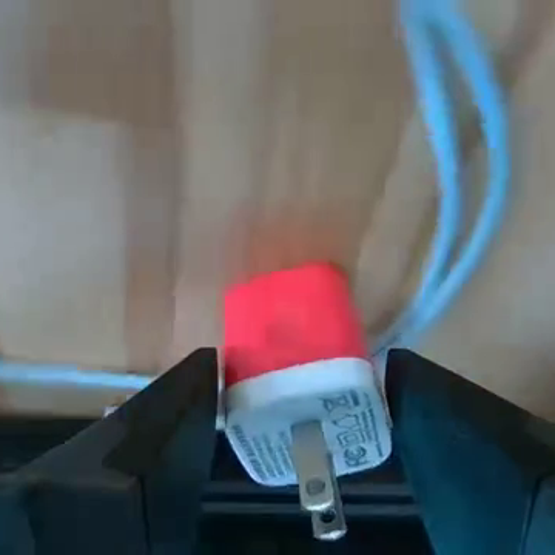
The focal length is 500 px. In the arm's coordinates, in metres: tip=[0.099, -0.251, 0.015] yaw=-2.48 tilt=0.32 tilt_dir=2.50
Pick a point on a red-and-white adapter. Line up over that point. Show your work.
Red-and-white adapter: pixel (287, 333)
Spot straight below the gripper: (298, 368)
Error right in the image ≈ -0.003 m
Error up in the image ≈ 0.009 m
Image right, in the arm's axes = (cos(yaw), sin(yaw)) = (cos(-2.48), sin(-2.48)) = (-0.789, -0.614)
Image up, in the arm's axes = (-sin(yaw), cos(yaw)) = (0.614, -0.789)
Move = error right × image right + error up × image up = -0.003 × (-0.789, -0.614) + 0.009 × (0.614, -0.789) = (0.008, -0.005) m
New position = tip + move = (0.099, -0.251) + (0.008, -0.005) = (0.107, -0.256) m
Distance to move = √(0.008² + (-0.005)²) = 0.009 m
Lined up to begin with (within 0.02 m)? 0.009 < 0.02, so yes
